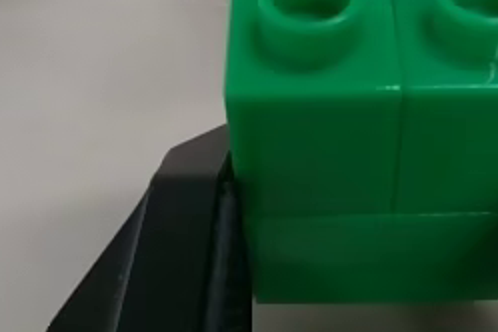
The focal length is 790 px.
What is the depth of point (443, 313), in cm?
9.1
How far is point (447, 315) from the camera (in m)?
0.09
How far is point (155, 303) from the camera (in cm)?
6.3
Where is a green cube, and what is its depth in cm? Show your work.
Position in the image: (313, 57)
Endpoints: (229, 41), (395, 41)
Size in the image = 395 - 229 = 166 px
Physical size ≈ 1.6 cm
Depth = focal length · physical size / size in the image = 790 · 1.6 / 166 = 7.6 cm
